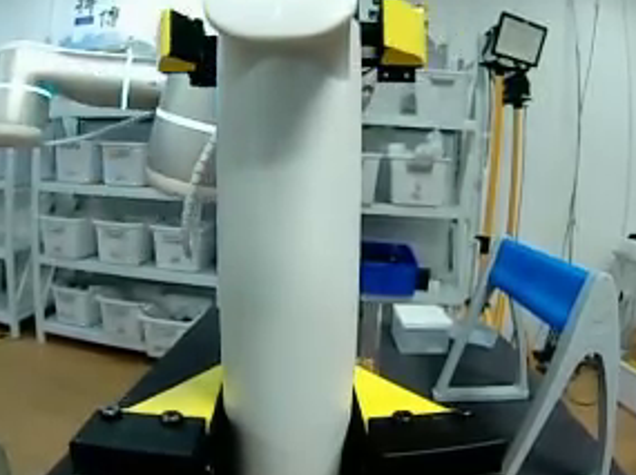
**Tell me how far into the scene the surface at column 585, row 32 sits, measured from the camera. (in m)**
2.505 meters

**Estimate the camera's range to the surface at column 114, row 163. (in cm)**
230.9 centimeters

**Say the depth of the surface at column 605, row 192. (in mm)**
2632 millimeters

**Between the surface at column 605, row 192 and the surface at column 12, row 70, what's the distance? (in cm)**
311.1 centimeters

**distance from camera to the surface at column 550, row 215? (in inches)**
105.1 inches

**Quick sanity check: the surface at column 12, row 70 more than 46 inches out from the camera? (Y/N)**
N

